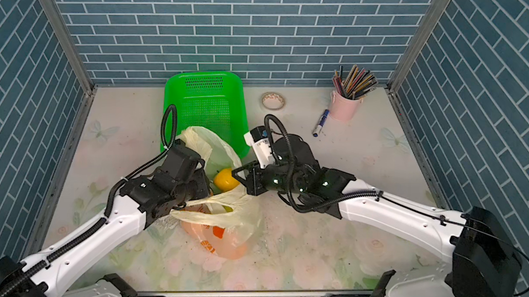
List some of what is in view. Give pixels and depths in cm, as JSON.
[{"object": "pink pencil cup", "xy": [343, 110], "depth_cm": 109.9}, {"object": "coloured pencils bunch", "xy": [357, 82], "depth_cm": 106.3}, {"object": "tape roll", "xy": [273, 101], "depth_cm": 118.5}]
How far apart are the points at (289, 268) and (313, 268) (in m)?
0.064
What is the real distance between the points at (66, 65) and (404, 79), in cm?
124.1
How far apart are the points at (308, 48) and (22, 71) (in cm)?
89.1
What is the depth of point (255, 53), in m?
1.147
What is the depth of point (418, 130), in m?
1.133
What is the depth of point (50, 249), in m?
0.451
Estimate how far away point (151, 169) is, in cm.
62.6
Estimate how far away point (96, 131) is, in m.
1.105
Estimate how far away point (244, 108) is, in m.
1.047
